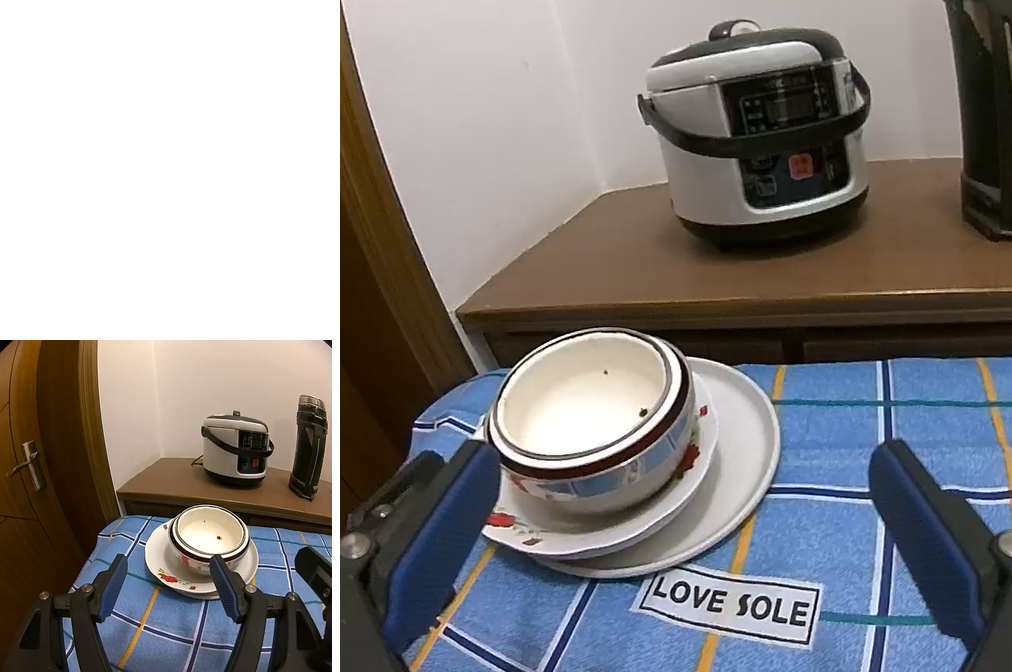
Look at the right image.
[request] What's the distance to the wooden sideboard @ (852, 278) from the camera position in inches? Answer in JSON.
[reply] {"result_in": 14.7}
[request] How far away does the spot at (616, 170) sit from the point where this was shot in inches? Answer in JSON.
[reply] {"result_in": 30.9}
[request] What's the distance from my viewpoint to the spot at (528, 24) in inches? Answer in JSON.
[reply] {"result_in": 23.0}
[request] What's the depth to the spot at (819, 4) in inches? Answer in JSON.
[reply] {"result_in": 21.2}
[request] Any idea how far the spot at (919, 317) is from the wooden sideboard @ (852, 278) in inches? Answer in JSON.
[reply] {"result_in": 2.5}
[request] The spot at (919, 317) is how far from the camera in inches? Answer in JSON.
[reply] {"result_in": 13.4}
